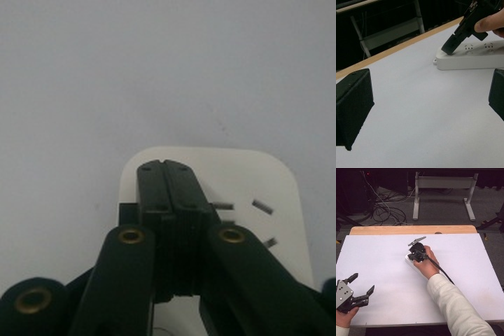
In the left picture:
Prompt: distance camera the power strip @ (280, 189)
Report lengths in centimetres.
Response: The estimated depth of the power strip @ (280, 189) from the camera is 12.1 cm.

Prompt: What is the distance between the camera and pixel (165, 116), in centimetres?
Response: Along the camera's viewing axis, pixel (165, 116) is 17.0 cm out.

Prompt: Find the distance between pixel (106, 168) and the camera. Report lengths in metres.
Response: From the viewpoint of this photo, pixel (106, 168) is 0.154 m away.

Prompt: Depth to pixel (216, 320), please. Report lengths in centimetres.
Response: The distance between the lens and pixel (216, 320) is 6.6 cm.

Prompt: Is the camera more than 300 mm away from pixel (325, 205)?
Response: nope

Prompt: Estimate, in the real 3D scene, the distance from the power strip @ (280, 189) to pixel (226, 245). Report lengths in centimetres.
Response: The real-world distance between the power strip @ (280, 189) and pixel (226, 245) is approximately 6.3 cm.

